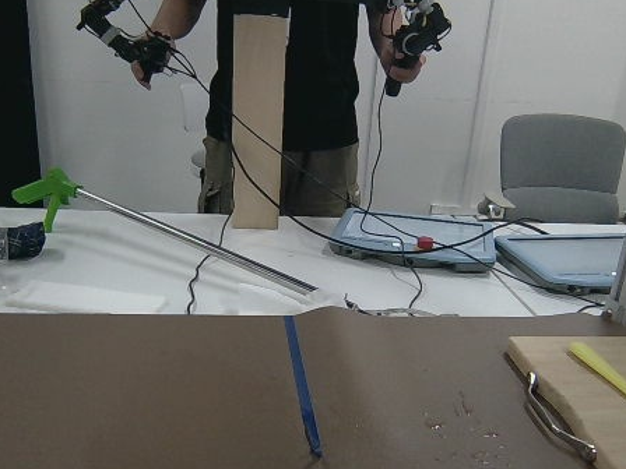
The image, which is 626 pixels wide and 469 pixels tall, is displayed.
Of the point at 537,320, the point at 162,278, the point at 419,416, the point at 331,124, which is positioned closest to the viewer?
the point at 419,416

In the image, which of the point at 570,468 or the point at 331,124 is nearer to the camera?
the point at 570,468

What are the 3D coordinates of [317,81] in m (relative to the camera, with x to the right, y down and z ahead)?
(0.011, -0.357, 1.546)

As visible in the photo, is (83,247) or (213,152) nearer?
(83,247)

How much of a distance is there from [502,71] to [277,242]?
1731 millimetres

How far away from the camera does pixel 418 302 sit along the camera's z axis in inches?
39.44

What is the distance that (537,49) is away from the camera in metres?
2.596

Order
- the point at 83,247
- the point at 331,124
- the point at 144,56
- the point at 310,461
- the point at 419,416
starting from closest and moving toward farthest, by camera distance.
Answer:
the point at 310,461, the point at 419,416, the point at 83,247, the point at 144,56, the point at 331,124

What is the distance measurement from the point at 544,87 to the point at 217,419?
247.2cm

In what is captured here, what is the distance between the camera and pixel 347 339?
0.651m

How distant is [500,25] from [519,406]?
2269 millimetres

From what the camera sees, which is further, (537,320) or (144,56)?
(144,56)

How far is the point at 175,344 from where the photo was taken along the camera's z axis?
2.034ft

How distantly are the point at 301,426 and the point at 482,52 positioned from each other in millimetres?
2330

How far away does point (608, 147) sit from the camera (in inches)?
88.52

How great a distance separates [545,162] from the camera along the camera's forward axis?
7.396 feet

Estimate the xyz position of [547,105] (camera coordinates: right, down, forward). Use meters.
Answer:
(0.947, -0.521, 2.676)

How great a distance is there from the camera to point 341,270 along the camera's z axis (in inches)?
43.57

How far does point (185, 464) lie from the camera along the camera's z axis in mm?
457

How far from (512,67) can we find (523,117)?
0.469m

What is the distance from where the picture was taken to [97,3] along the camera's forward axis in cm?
133.9

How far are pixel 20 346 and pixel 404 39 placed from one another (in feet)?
3.091

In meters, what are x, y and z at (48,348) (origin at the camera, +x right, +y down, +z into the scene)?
(-0.246, 0.106, 0.596)
